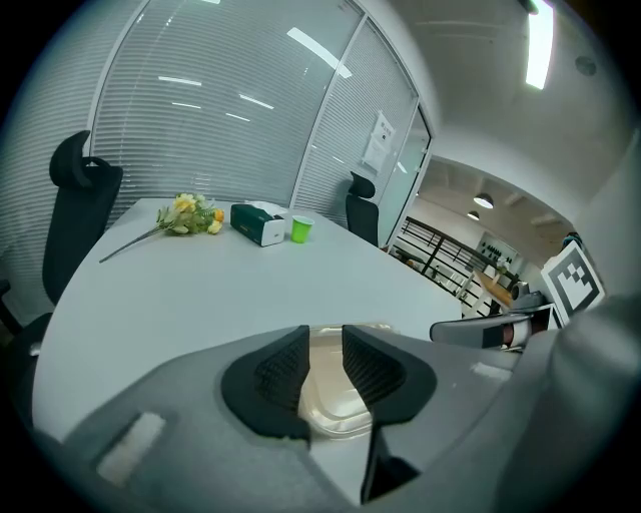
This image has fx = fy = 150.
Question: Is it the point at x=245, y=294 or the point at x=323, y=255 that's closer to the camera?
Answer: The point at x=245, y=294.

Question: Is it the point at x=196, y=348 or the point at x=254, y=162 that's closer to the camera?
Answer: The point at x=196, y=348.

Question: Is it the point at x=459, y=205 or the point at x=214, y=228 that's closer to the camera?
Answer: The point at x=214, y=228.

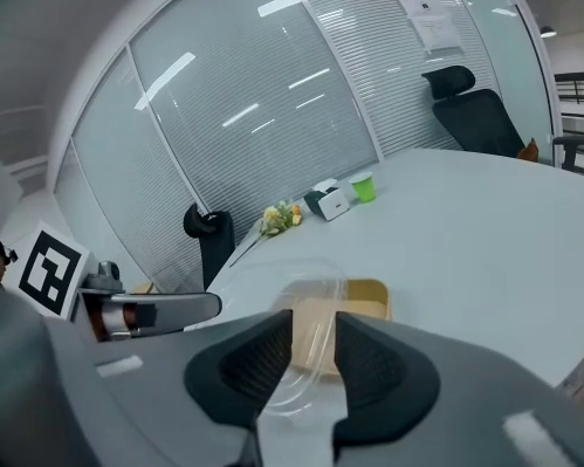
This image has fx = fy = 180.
Question: Is it the point at x=418, y=208 or the point at x=226, y=111 that's closer to the camera?
Answer: The point at x=418, y=208.

Question: Is it the point at x=274, y=143 or the point at x=204, y=309 that's closer to the camera?
Answer: The point at x=204, y=309.

Question: Is it the point at x=198, y=261 or the point at x=380, y=253 that's closer to the camera?
Answer: The point at x=380, y=253.

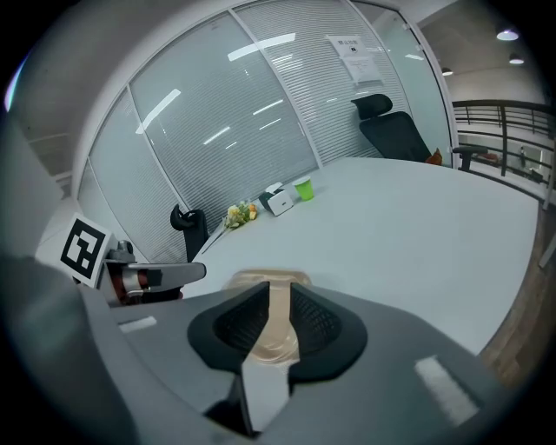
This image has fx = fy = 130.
Question: Is it the point at x=401, y=201 or the point at x=164, y=259 that's closer to the camera?
Answer: The point at x=401, y=201.

Question: Is it the point at x=321, y=235 or the point at x=175, y=236 that's closer to the camera?
Answer: The point at x=321, y=235.

Question: Is it the point at x=265, y=212 or the point at x=387, y=223 that's closer to the camera?
Answer: The point at x=387, y=223.

